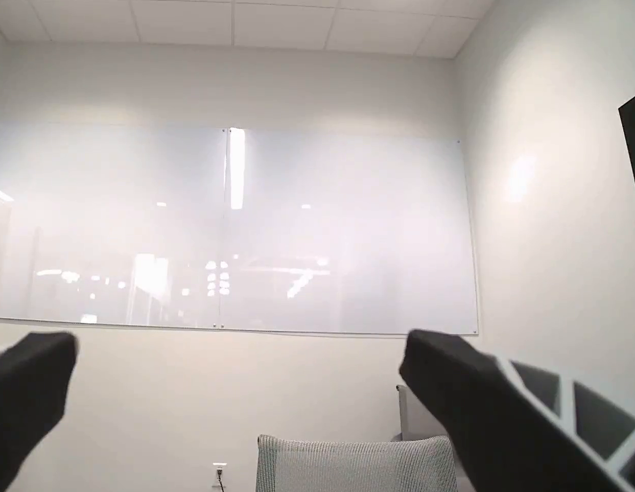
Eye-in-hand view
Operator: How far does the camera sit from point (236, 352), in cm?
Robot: Close to 274.2 cm.
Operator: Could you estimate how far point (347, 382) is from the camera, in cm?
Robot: Around 279.1 cm.
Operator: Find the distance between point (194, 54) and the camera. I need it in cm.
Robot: It's roughly 310.1 cm from the lens.
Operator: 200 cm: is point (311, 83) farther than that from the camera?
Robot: Yes.
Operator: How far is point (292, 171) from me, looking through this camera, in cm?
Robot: The depth is 302.6 cm.
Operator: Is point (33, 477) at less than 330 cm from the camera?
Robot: Yes.
